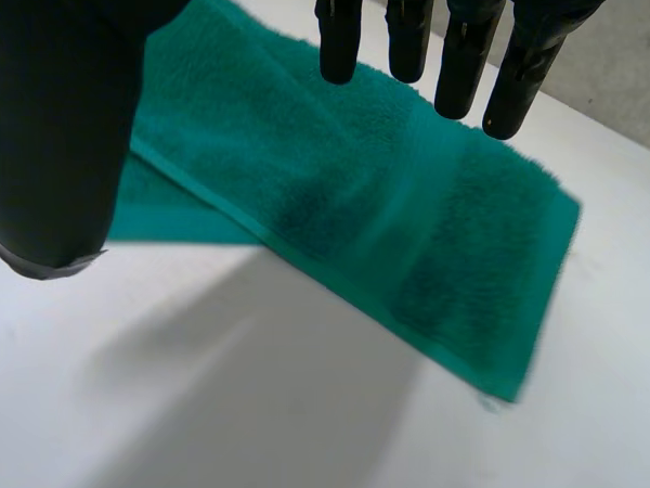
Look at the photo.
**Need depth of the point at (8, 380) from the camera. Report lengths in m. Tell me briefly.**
The point at (8, 380) is at a depth of 0.134 metres.

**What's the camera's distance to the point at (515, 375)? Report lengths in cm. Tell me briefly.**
The distance between the lens and the point at (515, 375) is 19.8 centimetres.

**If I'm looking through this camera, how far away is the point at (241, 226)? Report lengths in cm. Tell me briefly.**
The point at (241, 226) is at a depth of 20.3 centimetres.

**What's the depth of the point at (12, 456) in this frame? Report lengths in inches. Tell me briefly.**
Measured from the camera, the point at (12, 456) is 4.8 inches away.

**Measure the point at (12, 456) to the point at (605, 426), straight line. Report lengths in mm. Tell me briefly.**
The point at (12, 456) and the point at (605, 426) are 229 millimetres apart.

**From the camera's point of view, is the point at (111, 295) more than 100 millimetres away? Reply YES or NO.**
YES

